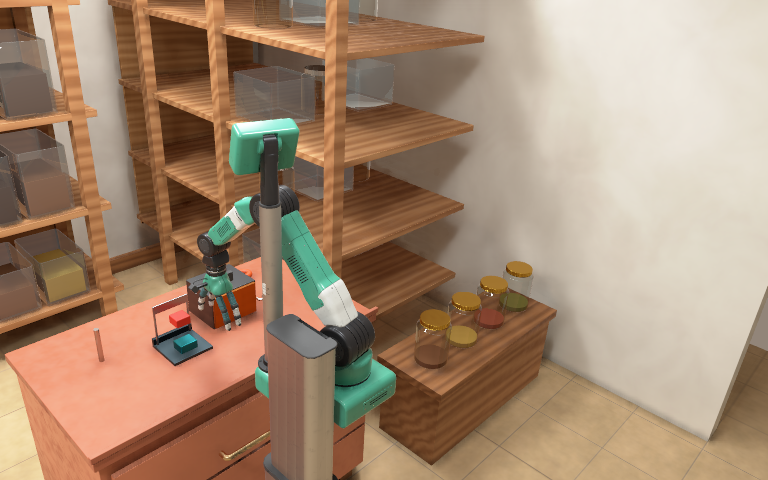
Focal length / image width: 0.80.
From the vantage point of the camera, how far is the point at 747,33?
2345 mm

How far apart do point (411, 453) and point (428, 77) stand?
1983 millimetres

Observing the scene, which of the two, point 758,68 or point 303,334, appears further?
point 758,68

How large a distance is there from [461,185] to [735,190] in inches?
55.19

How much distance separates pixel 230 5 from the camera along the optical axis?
3.489 m

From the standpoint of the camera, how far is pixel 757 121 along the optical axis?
2.408 m

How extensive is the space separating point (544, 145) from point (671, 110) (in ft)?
2.054

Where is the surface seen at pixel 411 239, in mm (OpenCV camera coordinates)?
(174, -3, 3919)

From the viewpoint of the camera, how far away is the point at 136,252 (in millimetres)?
4083

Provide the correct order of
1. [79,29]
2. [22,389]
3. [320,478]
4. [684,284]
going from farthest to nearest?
1. [79,29]
2. [684,284]
3. [22,389]
4. [320,478]

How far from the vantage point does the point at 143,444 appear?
168.9 cm

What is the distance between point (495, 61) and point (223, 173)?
1.476 m

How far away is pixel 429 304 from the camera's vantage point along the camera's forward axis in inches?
153.36

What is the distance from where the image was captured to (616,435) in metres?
2.947

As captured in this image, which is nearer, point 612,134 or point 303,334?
point 303,334

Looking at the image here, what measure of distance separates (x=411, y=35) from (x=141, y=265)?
7.979 ft

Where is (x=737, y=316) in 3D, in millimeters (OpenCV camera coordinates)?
(1527, 331, 2677)

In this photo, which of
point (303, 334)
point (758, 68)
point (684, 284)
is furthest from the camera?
point (684, 284)

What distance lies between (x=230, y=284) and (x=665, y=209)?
195.2cm

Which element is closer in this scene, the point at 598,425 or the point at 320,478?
the point at 320,478

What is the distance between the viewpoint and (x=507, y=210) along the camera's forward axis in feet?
10.974

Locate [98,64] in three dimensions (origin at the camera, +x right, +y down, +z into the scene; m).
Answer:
(-1.685, -1.036, 3.656)

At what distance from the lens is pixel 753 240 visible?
2543mm
